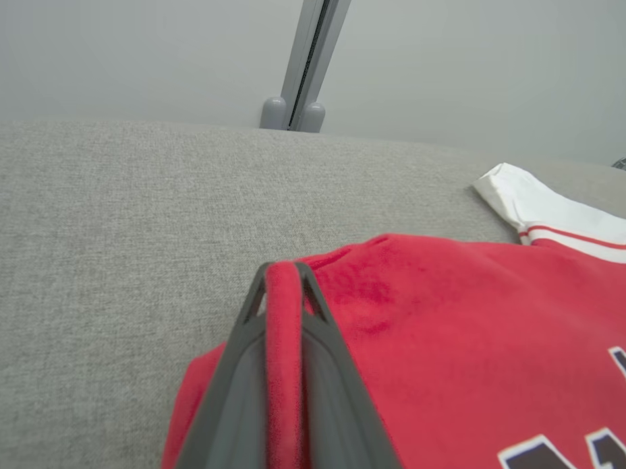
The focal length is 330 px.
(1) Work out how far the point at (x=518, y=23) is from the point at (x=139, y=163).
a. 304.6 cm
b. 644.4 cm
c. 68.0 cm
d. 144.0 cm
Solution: c.
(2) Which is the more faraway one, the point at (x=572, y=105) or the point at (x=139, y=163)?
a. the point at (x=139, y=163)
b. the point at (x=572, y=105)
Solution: b.
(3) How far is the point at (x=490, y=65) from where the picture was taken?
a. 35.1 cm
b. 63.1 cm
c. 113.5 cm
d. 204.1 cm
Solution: b.
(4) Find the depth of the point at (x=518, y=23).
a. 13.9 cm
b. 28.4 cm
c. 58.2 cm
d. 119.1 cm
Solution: c.
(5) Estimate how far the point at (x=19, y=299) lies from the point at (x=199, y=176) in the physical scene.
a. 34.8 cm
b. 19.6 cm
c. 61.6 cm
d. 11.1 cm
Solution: d.
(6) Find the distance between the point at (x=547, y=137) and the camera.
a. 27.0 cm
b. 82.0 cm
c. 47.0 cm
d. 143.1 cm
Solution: b.
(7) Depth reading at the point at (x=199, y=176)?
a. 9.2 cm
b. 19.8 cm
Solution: b.
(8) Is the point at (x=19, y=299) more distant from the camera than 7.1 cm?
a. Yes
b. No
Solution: a.
